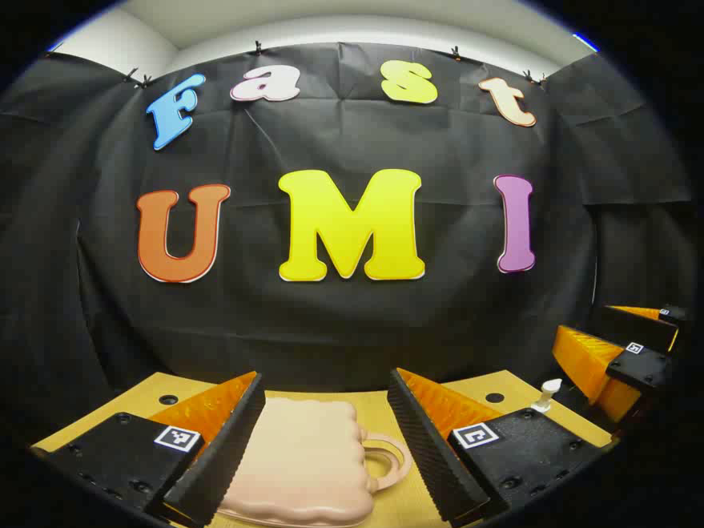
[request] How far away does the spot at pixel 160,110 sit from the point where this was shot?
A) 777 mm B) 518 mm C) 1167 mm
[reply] B
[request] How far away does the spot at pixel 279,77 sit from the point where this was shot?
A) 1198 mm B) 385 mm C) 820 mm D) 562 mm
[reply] D
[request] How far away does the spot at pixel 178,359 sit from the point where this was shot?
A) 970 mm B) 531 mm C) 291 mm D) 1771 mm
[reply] B
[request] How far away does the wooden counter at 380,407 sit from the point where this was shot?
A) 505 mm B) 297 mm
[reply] A
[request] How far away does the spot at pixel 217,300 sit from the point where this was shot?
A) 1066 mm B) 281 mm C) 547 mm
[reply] C
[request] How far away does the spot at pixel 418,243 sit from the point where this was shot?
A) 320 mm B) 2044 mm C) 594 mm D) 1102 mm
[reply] C
